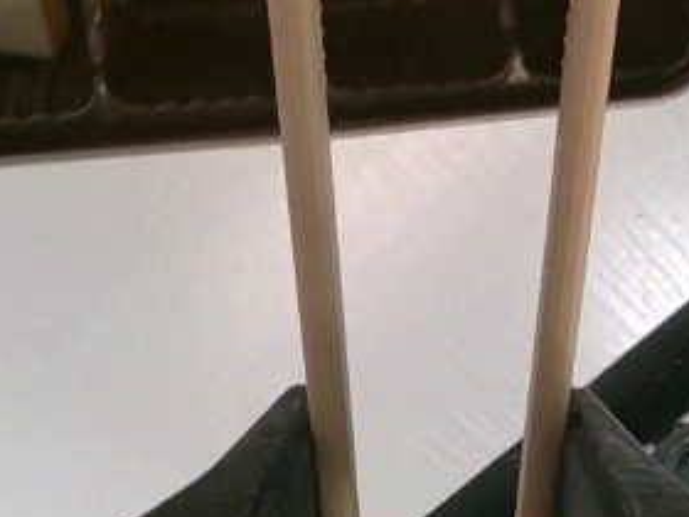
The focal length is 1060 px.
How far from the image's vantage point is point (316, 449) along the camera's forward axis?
12.5 cm

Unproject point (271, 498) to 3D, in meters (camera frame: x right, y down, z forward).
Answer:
(-0.007, 0.023, 0.101)

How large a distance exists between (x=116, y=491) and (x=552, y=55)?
0.193m

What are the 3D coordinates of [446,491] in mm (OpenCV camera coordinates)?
(35, 79, 354)

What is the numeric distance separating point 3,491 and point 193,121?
0.161 meters

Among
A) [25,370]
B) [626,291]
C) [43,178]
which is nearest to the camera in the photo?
[43,178]

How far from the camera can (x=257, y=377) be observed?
1.045 feet

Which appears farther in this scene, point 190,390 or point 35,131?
point 190,390

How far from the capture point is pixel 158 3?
0.234 m

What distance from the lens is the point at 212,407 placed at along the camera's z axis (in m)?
0.321

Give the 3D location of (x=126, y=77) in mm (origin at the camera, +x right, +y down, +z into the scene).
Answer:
(-44, -37, 222)

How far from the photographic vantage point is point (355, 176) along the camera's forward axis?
290mm

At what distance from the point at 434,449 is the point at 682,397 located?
0.087 meters

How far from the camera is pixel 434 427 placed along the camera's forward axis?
340 mm

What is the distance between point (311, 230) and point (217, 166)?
0.562ft

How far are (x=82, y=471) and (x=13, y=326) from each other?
55 millimetres

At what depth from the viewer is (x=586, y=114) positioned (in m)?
0.109

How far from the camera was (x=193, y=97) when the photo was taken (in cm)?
21.9

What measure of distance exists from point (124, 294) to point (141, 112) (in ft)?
0.298

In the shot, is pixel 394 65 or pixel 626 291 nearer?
pixel 394 65

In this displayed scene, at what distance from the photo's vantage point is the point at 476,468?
1.152 ft

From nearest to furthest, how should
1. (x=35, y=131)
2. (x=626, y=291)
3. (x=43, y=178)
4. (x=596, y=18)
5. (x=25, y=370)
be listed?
1. (x=596, y=18)
2. (x=35, y=131)
3. (x=43, y=178)
4. (x=25, y=370)
5. (x=626, y=291)

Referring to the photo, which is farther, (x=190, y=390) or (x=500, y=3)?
(x=190, y=390)
